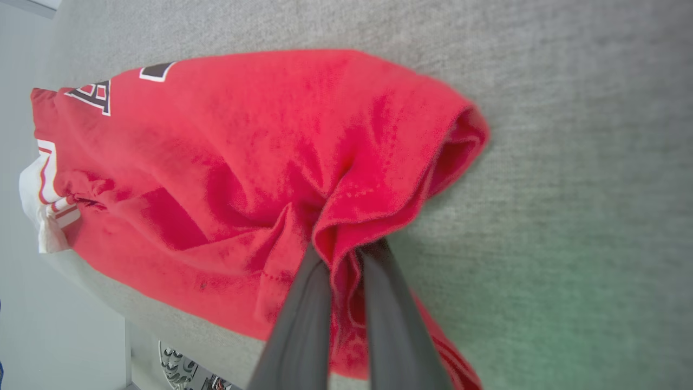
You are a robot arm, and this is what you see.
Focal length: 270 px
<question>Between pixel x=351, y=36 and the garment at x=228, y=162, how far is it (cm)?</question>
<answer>7.1 cm.</answer>
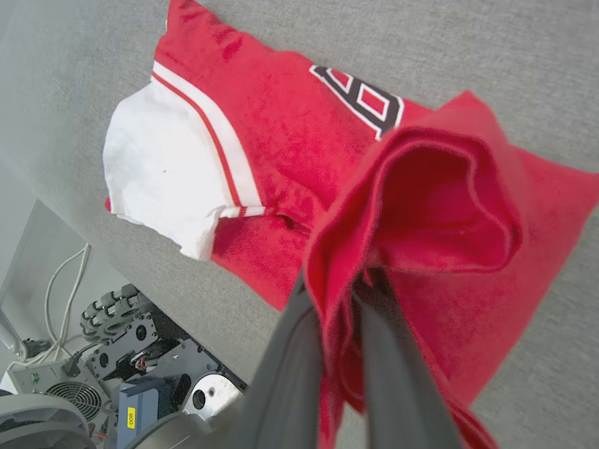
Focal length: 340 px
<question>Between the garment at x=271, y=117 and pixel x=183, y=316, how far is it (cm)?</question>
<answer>15.9 cm.</answer>
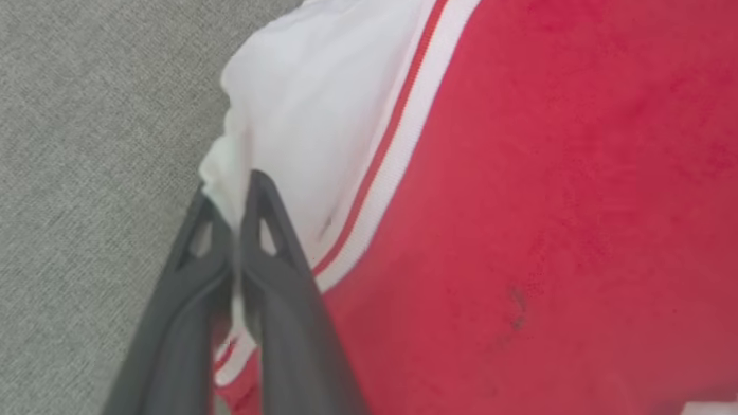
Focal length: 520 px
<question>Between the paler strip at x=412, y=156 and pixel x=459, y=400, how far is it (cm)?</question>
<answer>8.4 cm.</answer>
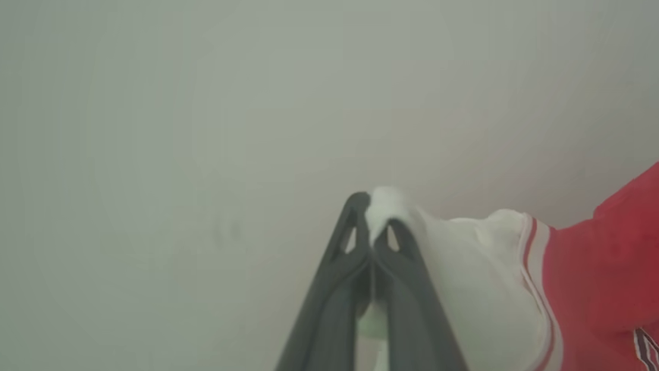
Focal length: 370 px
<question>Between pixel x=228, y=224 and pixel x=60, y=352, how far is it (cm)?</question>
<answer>17.1 cm.</answer>
